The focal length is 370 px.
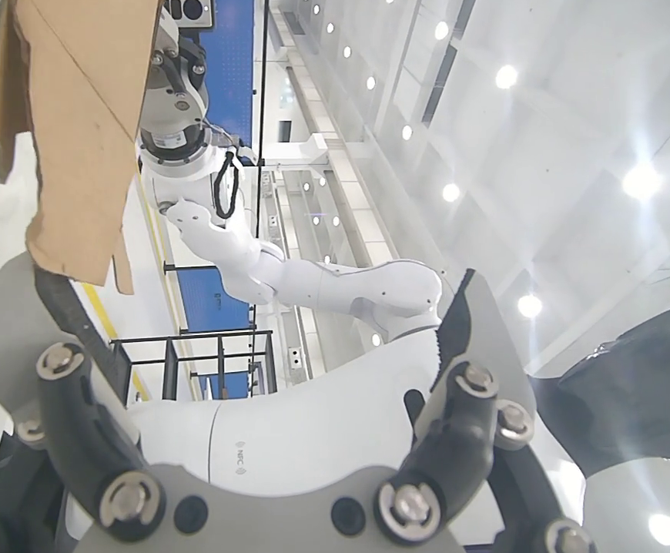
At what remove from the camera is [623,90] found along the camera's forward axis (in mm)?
3739

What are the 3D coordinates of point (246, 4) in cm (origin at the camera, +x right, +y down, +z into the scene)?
(-60.5, -192.1, 239.1)

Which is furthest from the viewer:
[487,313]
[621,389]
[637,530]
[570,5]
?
[570,5]

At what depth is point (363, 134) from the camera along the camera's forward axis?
6.930m

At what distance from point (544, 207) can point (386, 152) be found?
2.874 m

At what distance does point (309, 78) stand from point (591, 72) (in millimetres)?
5230

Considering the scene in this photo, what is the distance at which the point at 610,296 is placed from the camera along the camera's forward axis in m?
4.115

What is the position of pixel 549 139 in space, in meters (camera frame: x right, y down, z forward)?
(2.399, -1.543, 4.381)

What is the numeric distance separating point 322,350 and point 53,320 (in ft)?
19.205

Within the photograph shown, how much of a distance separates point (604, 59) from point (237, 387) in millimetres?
4953

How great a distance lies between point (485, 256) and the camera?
16.792 ft

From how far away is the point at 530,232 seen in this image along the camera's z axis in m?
4.725

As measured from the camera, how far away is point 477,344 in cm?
10.0

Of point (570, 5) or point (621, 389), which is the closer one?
point (621, 389)

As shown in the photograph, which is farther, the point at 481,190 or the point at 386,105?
the point at 386,105

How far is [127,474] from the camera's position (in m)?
0.058

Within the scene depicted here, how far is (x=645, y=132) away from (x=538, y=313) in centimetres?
206.9

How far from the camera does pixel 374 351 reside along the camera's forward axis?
546 millimetres

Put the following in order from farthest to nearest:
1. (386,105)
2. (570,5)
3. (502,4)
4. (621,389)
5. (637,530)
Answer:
(386,105)
(502,4)
(570,5)
(637,530)
(621,389)

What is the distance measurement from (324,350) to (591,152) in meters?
4.096

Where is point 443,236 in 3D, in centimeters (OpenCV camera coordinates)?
(153.7, -58.5, 556.6)

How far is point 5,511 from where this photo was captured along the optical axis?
0.185ft

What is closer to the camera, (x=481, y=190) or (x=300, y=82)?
(x=481, y=190)
